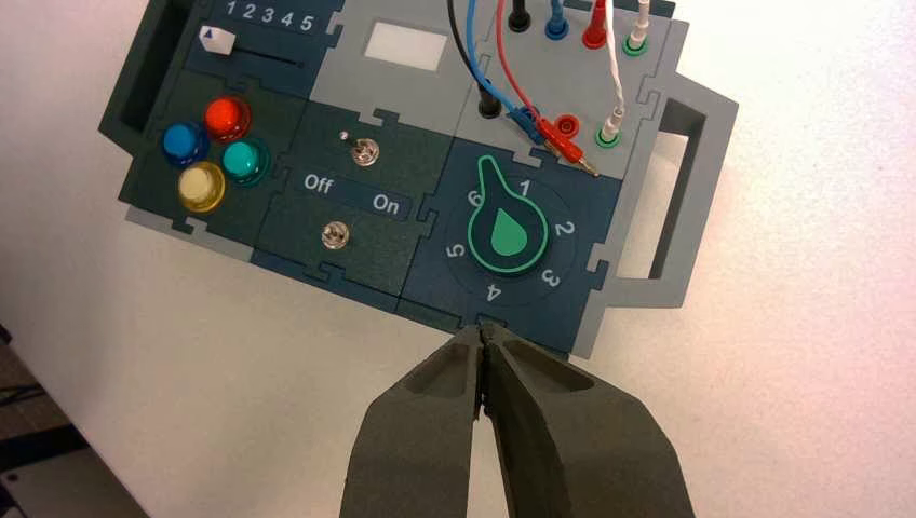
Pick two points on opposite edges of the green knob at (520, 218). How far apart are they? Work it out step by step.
Actual span ≈ 3.8 cm
Edges: (473, 211), (546, 223)
Apparent span = √((546 - 473)² + (223 - 211)²) = 74 px
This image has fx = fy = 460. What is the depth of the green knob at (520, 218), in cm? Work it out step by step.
Distance = focal length × actual span / apparent span = 460 × 3.8 / 74 = 23.6 cm
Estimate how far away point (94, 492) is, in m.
0.450
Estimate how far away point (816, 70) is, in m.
0.319
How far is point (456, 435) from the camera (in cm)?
7.4
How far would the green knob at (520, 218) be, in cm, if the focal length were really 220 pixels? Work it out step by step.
Distance = focal length × actual span / apparent span = 220 × 3.8 / 74 = 11.3 cm
